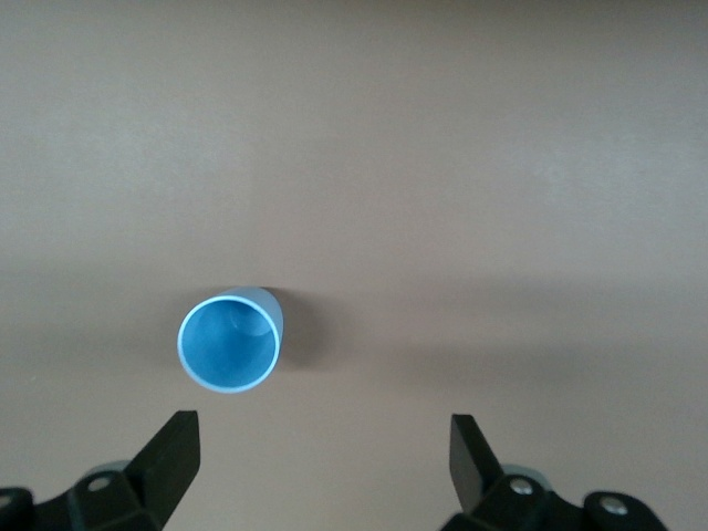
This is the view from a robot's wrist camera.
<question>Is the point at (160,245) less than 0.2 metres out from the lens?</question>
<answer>No</answer>
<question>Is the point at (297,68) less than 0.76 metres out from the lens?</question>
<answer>Yes</answer>
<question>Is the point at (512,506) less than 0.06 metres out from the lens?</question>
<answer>No</answer>
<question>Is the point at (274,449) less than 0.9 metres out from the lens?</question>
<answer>Yes</answer>
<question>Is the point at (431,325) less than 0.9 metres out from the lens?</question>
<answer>Yes</answer>
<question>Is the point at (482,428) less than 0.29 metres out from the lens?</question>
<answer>No</answer>
